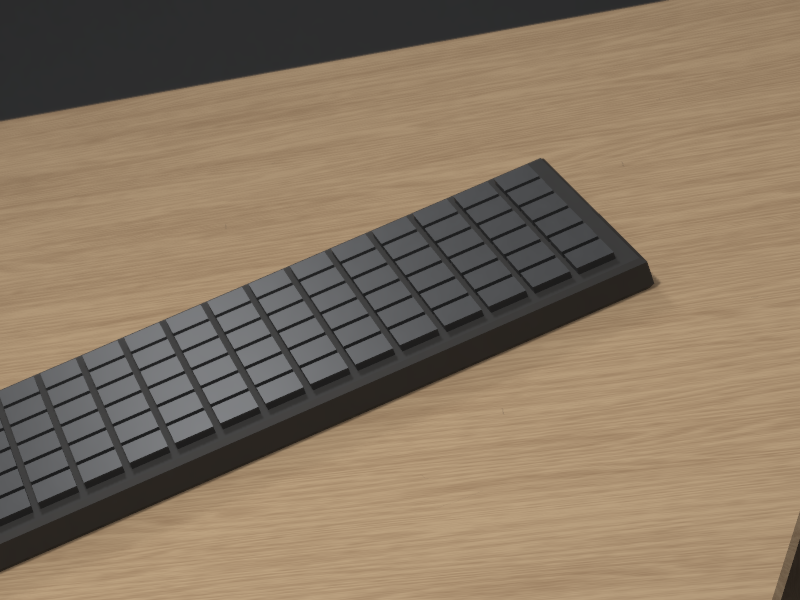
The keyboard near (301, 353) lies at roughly 44.4 inches from the camera.
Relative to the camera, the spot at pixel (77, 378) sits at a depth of 46.2 inches.
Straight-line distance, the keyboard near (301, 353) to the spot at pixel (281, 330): 1.1 inches.
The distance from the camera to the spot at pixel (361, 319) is 44.9 inches.
